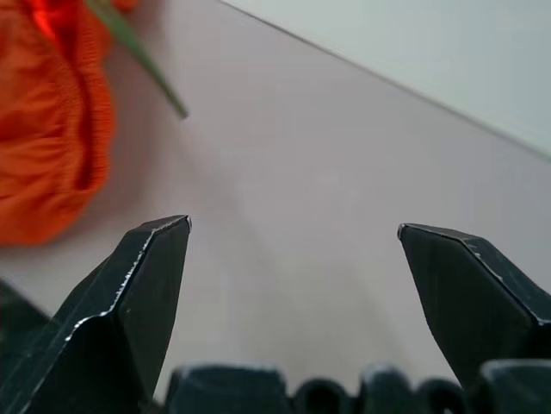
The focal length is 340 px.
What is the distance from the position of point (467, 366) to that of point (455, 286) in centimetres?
1.6

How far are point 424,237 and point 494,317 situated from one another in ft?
0.094

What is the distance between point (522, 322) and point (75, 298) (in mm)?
78

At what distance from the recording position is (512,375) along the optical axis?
0.051 metres

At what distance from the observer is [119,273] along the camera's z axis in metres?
0.062

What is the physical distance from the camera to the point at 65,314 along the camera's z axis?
5.5 centimetres

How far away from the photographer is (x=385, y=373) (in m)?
0.061

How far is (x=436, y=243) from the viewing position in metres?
0.083

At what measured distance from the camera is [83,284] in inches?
2.43

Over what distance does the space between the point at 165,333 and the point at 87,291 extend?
23 millimetres

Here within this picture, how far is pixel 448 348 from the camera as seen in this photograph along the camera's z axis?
76 mm

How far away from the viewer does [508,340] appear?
61 mm

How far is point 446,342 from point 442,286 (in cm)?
1.3

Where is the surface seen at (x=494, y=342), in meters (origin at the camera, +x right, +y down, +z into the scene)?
(0.042, 0.026, 0.064)

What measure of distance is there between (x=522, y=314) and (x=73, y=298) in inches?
3.08

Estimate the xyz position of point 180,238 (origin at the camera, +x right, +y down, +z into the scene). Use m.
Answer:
(-0.025, 0.009, 0.093)

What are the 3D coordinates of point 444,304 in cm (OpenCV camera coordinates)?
(4.0, 2.3, 7.8)

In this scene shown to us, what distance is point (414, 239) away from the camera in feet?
0.311
